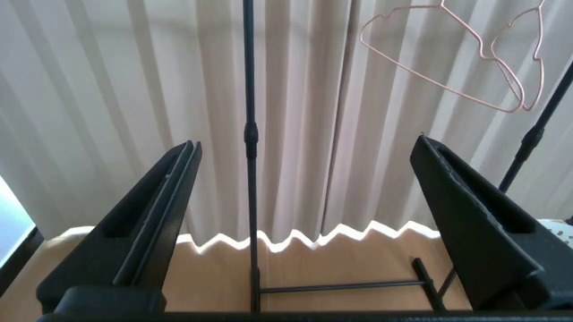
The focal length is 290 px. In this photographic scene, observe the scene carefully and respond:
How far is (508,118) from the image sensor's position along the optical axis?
118.6 centimetres

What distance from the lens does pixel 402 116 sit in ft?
3.812

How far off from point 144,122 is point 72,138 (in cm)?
30.6

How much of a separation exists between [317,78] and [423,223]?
1.013m

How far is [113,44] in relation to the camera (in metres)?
0.921

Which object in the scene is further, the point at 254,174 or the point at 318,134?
the point at 318,134

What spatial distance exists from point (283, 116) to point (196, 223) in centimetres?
66.5

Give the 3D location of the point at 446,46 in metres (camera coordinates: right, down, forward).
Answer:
(0.559, -0.390, 1.005)

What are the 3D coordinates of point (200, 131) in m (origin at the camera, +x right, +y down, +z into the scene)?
(-0.311, -0.104, 1.115)

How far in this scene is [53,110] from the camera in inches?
41.54

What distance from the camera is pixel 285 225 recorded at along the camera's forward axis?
142.7cm

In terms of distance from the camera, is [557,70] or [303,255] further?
[303,255]

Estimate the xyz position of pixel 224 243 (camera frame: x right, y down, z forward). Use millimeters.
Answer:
(-294, 419, 1463)

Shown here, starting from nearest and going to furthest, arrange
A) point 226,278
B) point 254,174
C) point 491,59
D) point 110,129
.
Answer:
1. point 254,174
2. point 491,59
3. point 110,129
4. point 226,278

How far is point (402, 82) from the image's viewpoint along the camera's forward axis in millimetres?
1055

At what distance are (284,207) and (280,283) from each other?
1.100 ft

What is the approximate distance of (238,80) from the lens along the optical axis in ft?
3.270

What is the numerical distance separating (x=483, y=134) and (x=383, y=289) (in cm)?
77.6

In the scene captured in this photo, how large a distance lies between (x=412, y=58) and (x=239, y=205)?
2.956ft

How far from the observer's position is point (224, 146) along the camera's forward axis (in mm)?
1143

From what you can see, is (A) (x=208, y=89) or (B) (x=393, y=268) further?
(B) (x=393, y=268)

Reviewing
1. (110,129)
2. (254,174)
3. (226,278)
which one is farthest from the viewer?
(226,278)

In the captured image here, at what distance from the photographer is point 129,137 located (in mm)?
1120
